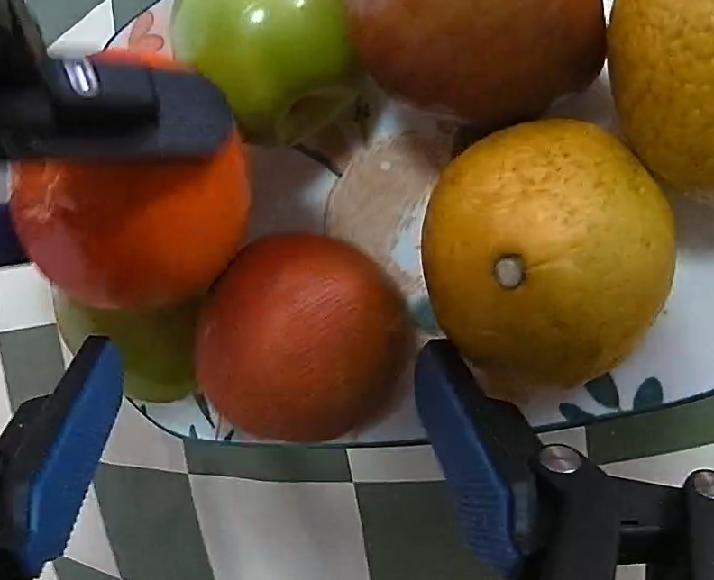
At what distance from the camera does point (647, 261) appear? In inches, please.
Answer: Depth: 4 inches.
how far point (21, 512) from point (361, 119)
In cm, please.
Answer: Straight line: 14 centimeters.
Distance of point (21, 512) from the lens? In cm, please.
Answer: Somewhere near 7 centimeters.
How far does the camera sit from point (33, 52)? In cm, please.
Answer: Estimated at 6 centimeters.
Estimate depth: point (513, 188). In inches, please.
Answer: It's roughly 4 inches from the lens.
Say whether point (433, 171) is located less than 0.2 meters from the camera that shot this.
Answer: yep
